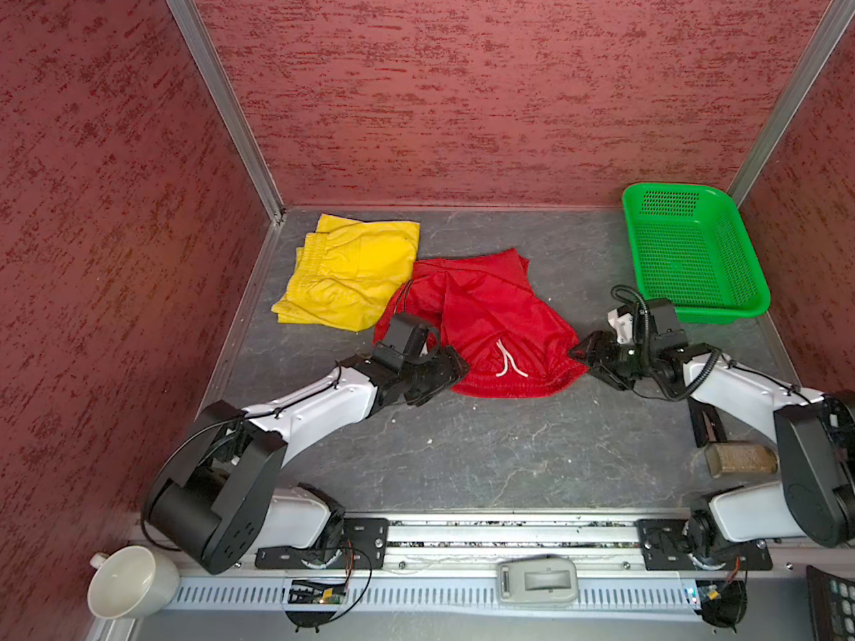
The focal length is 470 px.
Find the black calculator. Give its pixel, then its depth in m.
(844, 614), 0.681 m
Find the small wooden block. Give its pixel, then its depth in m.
(722, 458), 0.800 m
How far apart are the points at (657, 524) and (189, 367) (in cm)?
89.1
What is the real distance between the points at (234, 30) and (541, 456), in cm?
99.1
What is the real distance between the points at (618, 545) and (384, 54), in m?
0.98
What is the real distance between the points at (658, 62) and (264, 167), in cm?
93.6
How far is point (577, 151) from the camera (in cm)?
112.1
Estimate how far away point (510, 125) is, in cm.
106.1
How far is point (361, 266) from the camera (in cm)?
109.1
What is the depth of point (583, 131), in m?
1.09
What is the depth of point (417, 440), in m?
0.86
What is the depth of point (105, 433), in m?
0.71
